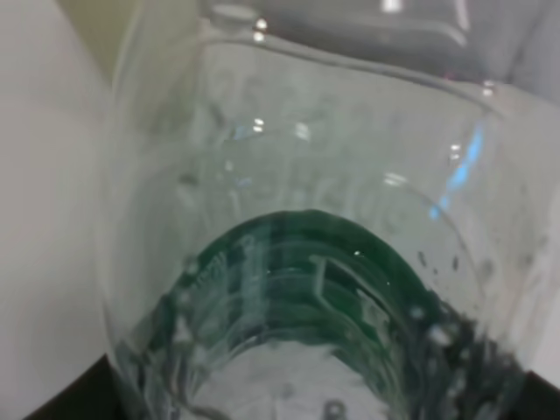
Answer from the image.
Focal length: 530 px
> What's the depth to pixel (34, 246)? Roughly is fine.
279 mm, roughly.
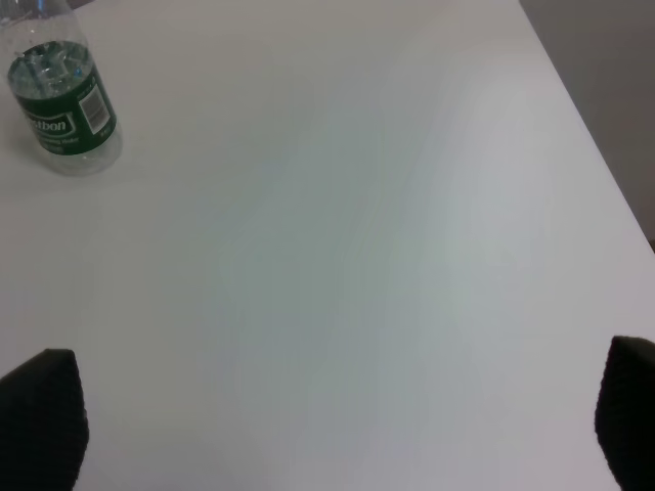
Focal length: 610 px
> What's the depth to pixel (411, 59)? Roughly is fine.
538 mm, roughly.
